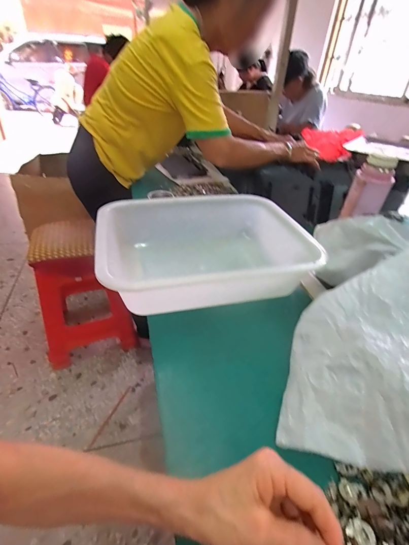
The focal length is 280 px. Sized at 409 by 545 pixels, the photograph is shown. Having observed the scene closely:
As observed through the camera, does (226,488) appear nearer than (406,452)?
Yes

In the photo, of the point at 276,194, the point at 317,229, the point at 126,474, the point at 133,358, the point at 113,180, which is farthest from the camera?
the point at 133,358

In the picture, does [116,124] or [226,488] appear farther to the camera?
[116,124]

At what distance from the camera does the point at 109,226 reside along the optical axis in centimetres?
55.4

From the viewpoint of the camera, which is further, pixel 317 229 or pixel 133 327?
pixel 133 327

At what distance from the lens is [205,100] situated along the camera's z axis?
73.7 cm

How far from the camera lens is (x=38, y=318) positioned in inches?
58.23

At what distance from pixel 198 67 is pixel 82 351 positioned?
48.62 inches

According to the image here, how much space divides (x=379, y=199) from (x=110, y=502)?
2.066 ft

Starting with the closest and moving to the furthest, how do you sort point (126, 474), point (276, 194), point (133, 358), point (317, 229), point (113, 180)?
1. point (126, 474)
2. point (317, 229)
3. point (276, 194)
4. point (113, 180)
5. point (133, 358)

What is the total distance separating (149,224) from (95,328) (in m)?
0.848

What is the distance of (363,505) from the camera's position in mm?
266

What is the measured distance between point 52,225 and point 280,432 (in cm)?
121.9

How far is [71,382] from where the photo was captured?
120.2 centimetres

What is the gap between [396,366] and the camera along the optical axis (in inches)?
11.11

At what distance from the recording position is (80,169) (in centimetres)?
91.1

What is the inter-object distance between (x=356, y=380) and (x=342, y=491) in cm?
10.7

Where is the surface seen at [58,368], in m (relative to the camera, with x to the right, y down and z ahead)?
(-0.653, 0.429, 1.258)

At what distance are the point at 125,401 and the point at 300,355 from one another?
3.229ft

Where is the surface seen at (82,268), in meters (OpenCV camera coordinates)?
(-0.435, -0.015, 1.011)

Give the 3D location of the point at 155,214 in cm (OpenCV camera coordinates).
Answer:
(-10.6, -12.3, 60.5)

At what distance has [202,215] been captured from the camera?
24.87 inches

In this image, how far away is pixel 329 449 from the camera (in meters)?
0.283
